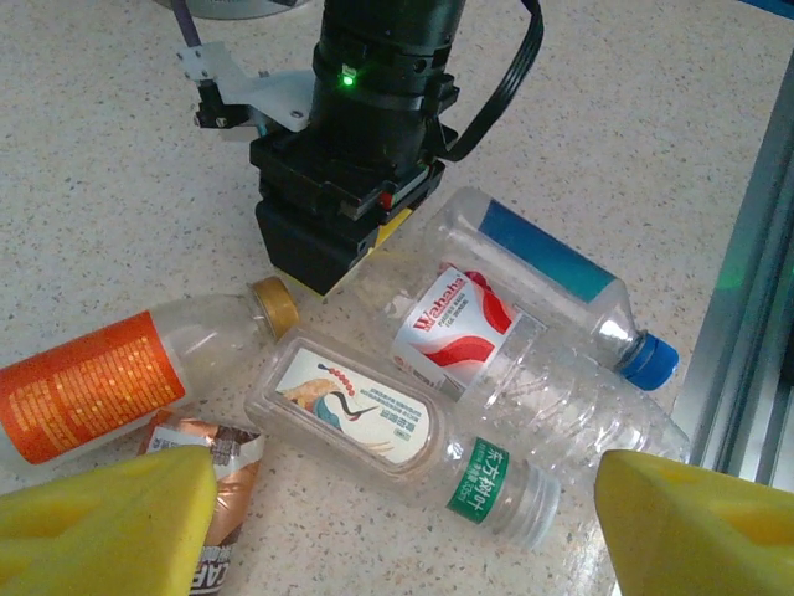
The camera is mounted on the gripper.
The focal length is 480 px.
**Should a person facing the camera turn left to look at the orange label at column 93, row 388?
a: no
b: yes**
a

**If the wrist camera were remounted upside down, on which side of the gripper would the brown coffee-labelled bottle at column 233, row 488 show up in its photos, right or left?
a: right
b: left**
a

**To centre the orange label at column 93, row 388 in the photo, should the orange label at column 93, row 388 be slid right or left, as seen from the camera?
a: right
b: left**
a

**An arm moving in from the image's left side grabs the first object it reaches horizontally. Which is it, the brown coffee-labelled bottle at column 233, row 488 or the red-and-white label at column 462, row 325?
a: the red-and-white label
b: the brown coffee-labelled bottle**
b

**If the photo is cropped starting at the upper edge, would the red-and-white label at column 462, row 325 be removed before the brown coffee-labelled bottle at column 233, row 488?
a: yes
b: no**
a

